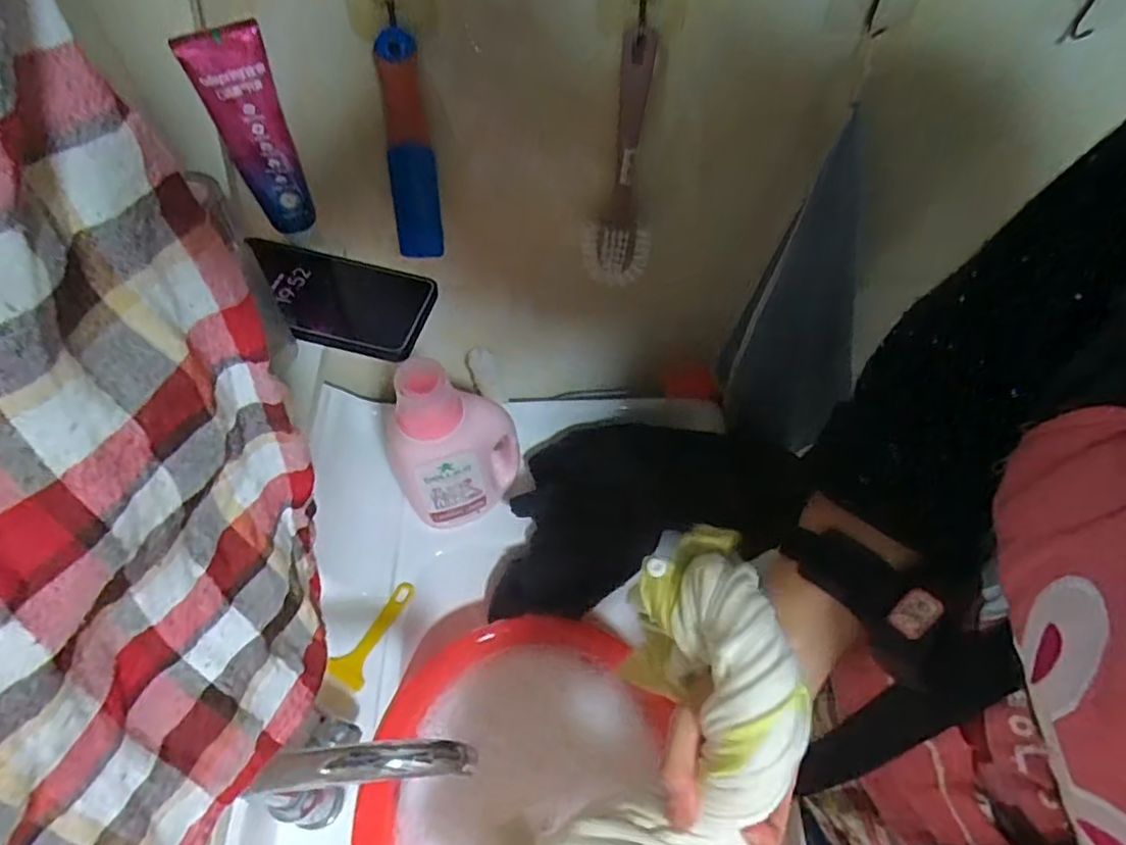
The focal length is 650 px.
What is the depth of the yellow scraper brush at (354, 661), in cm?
66.0
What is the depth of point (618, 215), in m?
0.483
